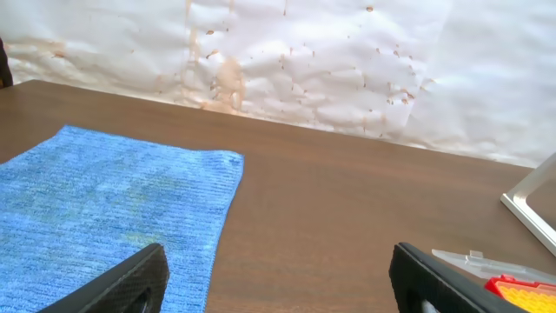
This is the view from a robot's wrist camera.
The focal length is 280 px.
> If the hand keeps moving straight where it points, how far until the fingertips are level with the cloth at 107,194 (millimetres)?
Along where the gripper points, the separation between its tips and the cloth at 107,194 is 206 millimetres.
> Left or right of the claw is the cloth at 107,194?
Aligning the TCP with the cloth at 107,194 requires a shift to the left.
